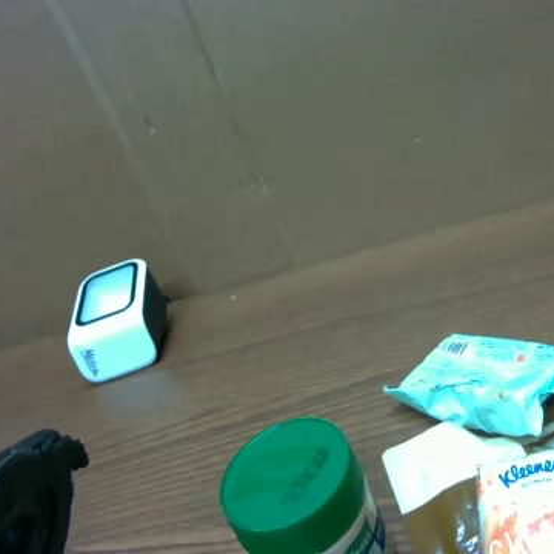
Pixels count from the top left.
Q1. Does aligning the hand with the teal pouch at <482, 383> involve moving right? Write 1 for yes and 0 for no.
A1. 1

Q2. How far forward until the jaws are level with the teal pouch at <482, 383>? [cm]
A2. 19 centimeters

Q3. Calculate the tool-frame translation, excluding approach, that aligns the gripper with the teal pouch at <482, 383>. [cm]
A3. right: 9 centimeters, down: 12 centimeters

